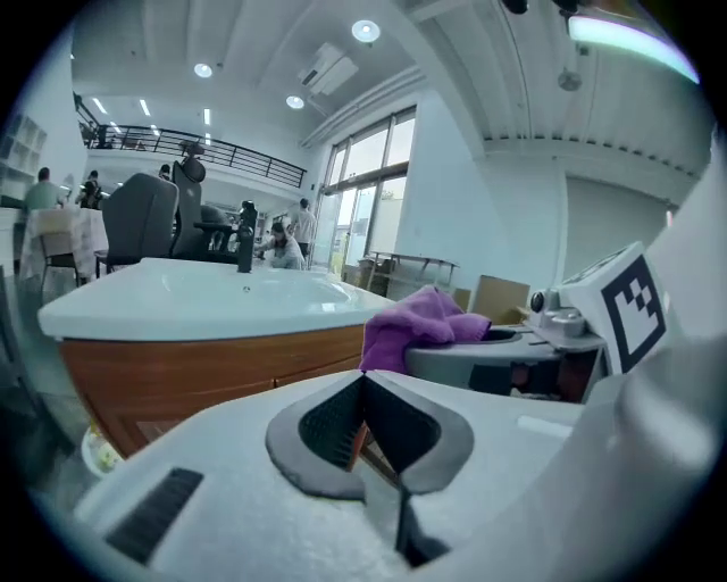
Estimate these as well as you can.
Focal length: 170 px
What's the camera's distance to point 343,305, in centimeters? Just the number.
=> 33.3
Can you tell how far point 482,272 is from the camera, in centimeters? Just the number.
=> 194.4
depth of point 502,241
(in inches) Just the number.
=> 69.2
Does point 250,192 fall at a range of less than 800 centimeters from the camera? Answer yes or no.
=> yes
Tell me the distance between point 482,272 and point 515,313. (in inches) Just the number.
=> 25.6
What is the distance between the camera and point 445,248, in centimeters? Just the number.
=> 226.5
